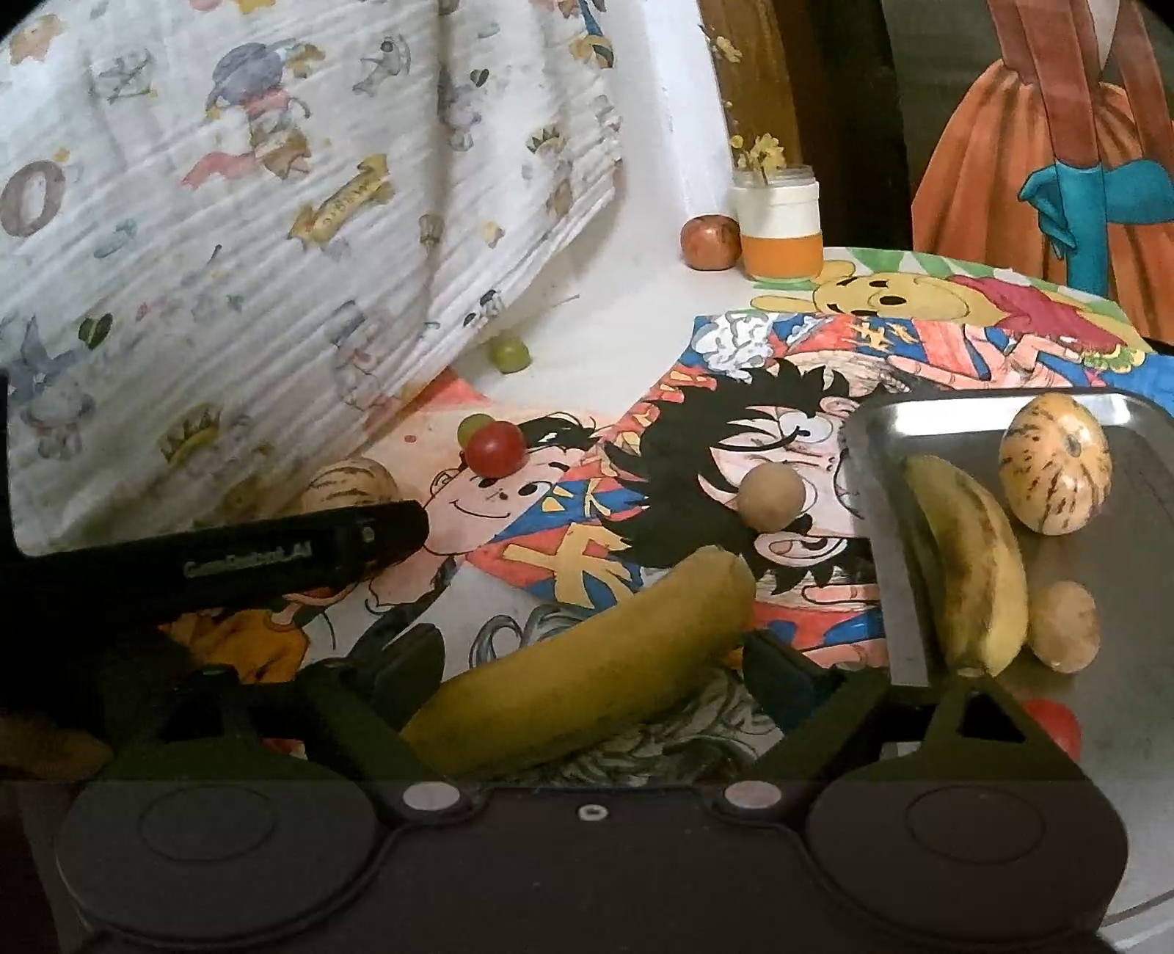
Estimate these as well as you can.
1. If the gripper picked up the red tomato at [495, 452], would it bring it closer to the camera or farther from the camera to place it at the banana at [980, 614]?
closer
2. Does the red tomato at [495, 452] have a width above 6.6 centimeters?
No.
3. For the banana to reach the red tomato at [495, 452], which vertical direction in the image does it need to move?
up
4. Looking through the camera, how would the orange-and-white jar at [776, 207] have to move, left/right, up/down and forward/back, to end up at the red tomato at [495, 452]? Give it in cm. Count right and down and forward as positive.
[-20.9, 23.3, -13.3]
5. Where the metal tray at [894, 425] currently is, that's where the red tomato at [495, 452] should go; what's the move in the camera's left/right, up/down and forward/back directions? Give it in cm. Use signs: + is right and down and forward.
[19.7, -1.2, -3.6]
